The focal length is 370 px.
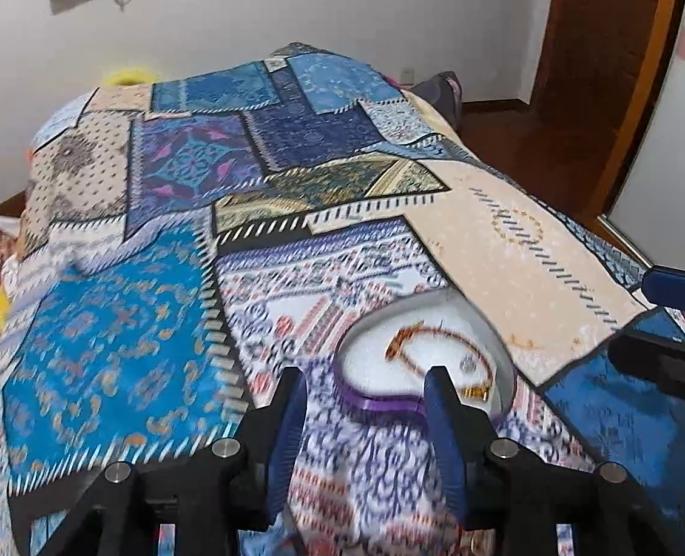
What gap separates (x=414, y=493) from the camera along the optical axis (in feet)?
0.550

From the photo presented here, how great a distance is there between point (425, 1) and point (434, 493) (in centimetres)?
180.4

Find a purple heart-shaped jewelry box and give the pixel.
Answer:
(383, 409)

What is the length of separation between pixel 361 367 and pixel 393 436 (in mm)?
45

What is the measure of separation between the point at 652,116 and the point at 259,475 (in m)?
1.303

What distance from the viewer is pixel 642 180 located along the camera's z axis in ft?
2.915

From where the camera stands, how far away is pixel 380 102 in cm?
65.3

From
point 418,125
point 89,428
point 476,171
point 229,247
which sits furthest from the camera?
point 418,125

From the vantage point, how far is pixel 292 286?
0.895ft

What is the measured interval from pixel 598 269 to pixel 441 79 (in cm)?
145.5

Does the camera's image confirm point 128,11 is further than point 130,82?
No

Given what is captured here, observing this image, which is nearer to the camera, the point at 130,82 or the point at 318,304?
the point at 318,304

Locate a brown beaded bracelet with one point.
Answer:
(479, 357)

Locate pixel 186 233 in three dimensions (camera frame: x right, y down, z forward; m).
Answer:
(-0.152, -0.044, 0.339)

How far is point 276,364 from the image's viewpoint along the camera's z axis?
228 millimetres

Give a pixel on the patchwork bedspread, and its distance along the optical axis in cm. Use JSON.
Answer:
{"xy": [172, 330], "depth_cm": 25.7}

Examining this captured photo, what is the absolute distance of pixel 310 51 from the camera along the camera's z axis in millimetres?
717

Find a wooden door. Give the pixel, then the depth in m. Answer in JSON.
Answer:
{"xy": [608, 45], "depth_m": 1.174}

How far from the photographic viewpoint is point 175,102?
24.28 inches

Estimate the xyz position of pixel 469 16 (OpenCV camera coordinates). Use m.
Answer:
(0.603, -1.298, 1.429)

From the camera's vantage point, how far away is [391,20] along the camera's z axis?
4.400ft
